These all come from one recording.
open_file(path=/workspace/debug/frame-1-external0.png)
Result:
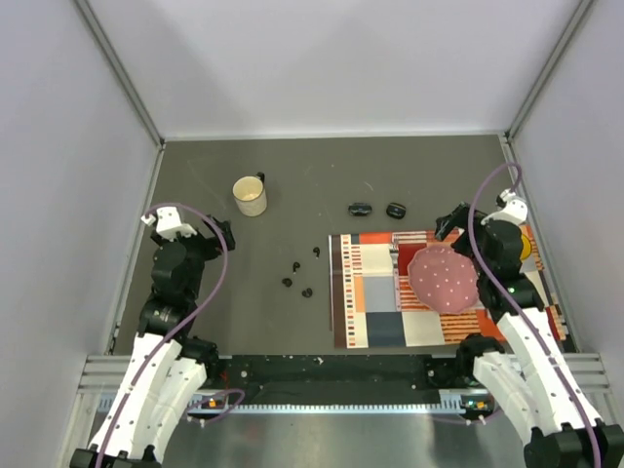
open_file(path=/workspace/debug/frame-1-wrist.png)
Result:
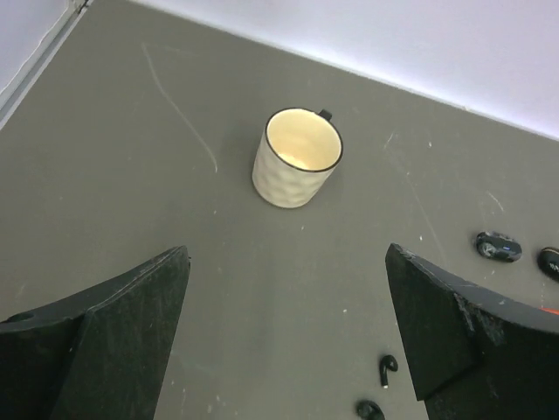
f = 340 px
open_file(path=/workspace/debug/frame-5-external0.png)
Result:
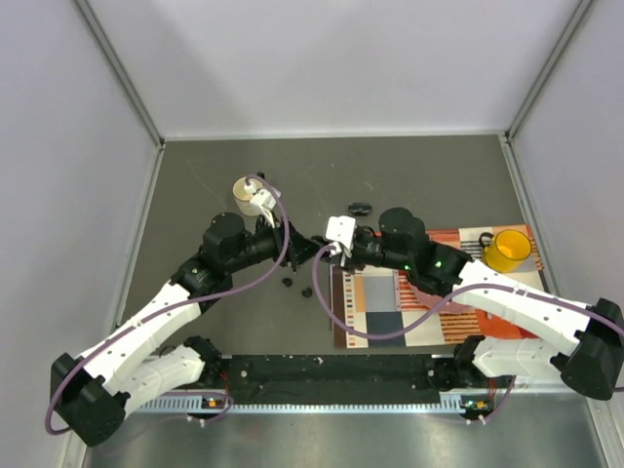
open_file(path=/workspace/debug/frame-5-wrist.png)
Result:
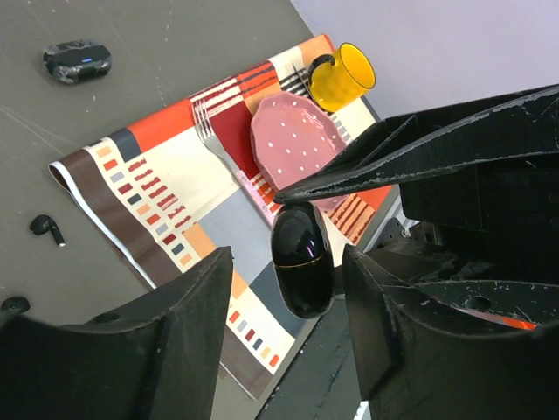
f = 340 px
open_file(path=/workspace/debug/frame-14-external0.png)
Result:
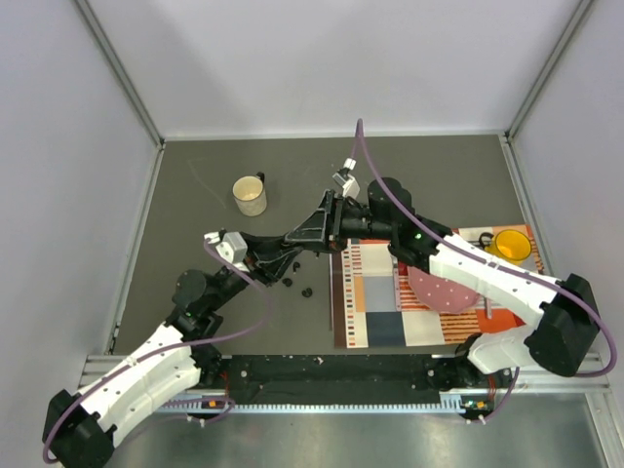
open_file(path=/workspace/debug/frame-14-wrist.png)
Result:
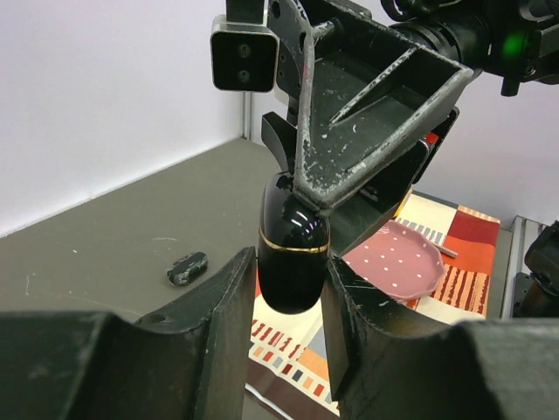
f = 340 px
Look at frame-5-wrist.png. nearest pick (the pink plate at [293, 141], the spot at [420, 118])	the spot at [420, 118]
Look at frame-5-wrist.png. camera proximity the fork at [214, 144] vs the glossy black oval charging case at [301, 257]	the glossy black oval charging case
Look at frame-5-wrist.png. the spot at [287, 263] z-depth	12.9 cm
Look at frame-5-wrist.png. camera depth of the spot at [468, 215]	16.1 cm
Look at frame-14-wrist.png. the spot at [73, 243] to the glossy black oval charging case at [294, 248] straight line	56.2 cm
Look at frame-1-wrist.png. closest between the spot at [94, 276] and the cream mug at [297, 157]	the spot at [94, 276]
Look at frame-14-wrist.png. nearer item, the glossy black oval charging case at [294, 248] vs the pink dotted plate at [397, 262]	the glossy black oval charging case
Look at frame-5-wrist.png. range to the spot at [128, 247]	33.4 cm
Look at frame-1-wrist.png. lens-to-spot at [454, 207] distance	50.4 cm
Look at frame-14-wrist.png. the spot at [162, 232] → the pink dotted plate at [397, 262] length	40.0 cm
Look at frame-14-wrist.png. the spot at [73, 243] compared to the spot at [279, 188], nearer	the spot at [279, 188]
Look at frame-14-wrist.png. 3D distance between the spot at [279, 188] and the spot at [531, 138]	72.9 cm
